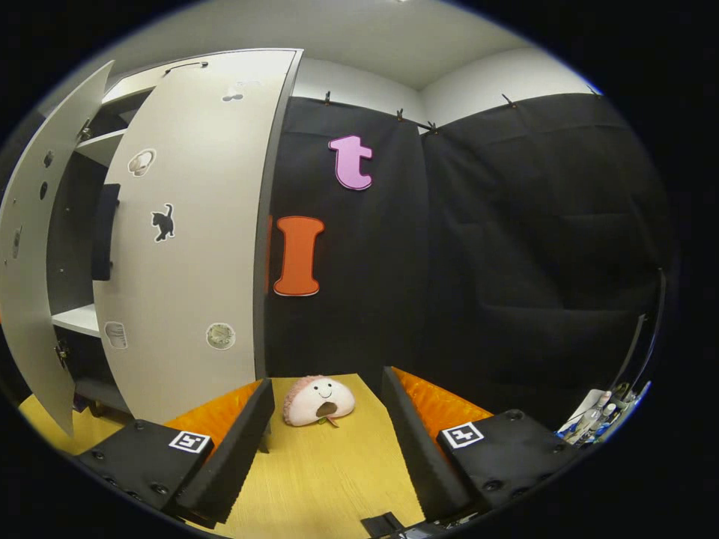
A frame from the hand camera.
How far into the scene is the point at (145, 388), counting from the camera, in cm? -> 23.5 cm
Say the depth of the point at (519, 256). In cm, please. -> 72.6 cm
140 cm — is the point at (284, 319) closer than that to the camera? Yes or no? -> yes
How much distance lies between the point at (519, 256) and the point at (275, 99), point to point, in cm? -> 88.7 cm
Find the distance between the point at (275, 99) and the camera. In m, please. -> 0.331 m
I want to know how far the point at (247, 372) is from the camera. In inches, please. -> 13.1 in
